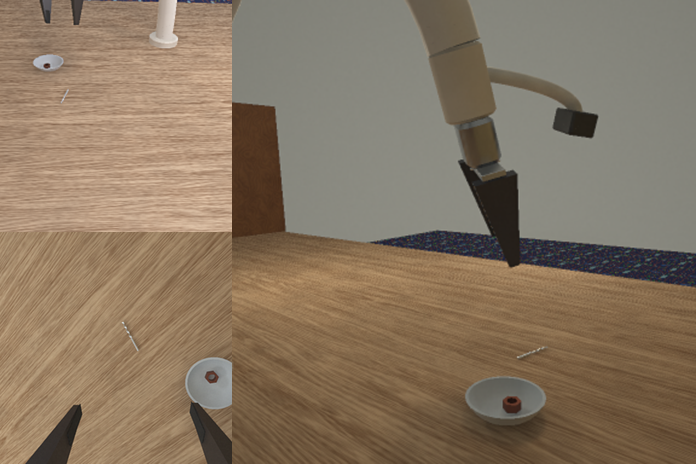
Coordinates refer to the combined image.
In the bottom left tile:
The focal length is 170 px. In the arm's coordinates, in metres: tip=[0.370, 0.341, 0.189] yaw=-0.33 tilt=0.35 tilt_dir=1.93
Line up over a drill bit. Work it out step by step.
Drill bit: pixel (131, 337)
Going straight down, the gripper lands at: (155, 363)
Offset right in the picture ≈ -0.039 m
Offset up in the picture ≈ 0.043 m
Picture right, in the arm's axes = (cos(yaw), sin(yaw)) = (cos(-0.33), sin(-0.33)) = (0.946, -0.324)
Picture up, in the arm's axes = (-sin(yaw), cos(yaw)) = (0.324, 0.946)
Move = offset right × picture right + offset up × picture up = -0.039 × (0.946, -0.324) + 0.043 × (0.324, 0.946) = (-0.023, 0.053) m
New position = tip + move = (0.370, 0.341) + (-0.023, 0.053) = (0.347, 0.394) m
Distance to move = √((-0.023)² + 0.053²) = 0.058 m
Lined up before moving (within 0.02 m)? 0.058 ≥ 0.02, so no
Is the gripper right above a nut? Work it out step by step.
Nut: pixel (213, 380)
Going straight down, the gripper lands at: (155, 363)
Offset right in the picture ≈ 0.086 m
Offset up in the picture ≈ -0.019 m
Picture right, in the arm's axes = (cos(yaw), sin(yaw)) = (cos(-0.33), sin(-0.33)) = (0.946, -0.324)
Picture up, in the arm's axes = (-sin(yaw), cos(yaw)) = (0.324, 0.946)
Move = offset right × picture right + offset up × picture up = 0.086 × (0.946, -0.324) + (-0.019) × (0.324, 0.946) = (0.075, -0.046) m
New position = tip + move = (0.370, 0.341) + (0.075, -0.046) = (0.445, 0.295) m
Distance to move = √(0.075² + (-0.046)²) = 0.088 m
Lined up (within 0.02 m)? 0.088 ≥ 0.02, so no
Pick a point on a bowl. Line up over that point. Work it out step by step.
Bowl: pixel (216, 390)
Going straight down, the gripper lands at: (155, 363)
Offset right in the picture ≈ 0.093 m
Offset up in the picture ≈ -0.037 m
Picture right, in the arm's axes = (cos(yaw), sin(yaw)) = (cos(-0.33), sin(-0.33)) = (0.946, -0.324)
Picture up, in the arm's axes = (-sin(yaw), cos(yaw)) = (0.324, 0.946)
Move = offset right × picture right + offset up × picture up = 0.093 × (0.946, -0.324) + (-0.037) × (0.324, 0.946) = (0.076, -0.065) m
New position = tip + move = (0.370, 0.341) + (0.076, -0.065) = (0.446, 0.276) m
Distance to move = √(0.076² + (-0.065)²) = 0.100 m
Lined up before moving (within 0.02 m)? 0.100 ≥ 0.02, so no
